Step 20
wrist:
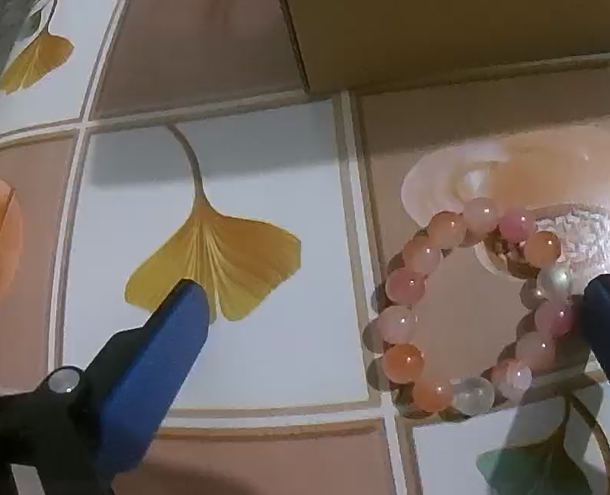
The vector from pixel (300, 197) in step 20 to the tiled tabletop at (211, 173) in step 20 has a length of 3.0 centimetres.
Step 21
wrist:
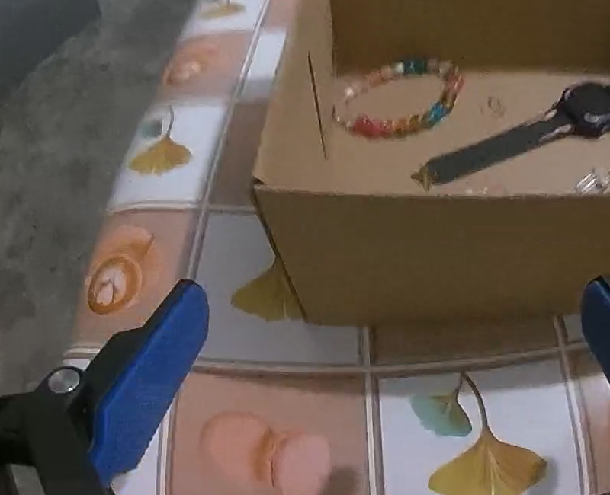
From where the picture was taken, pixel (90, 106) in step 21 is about 112.7 centimetres away.
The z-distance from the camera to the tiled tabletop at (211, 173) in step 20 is 14.1 centimetres.
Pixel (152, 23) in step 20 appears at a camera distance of 17.1 centimetres.
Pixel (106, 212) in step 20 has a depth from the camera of 14.2 centimetres.
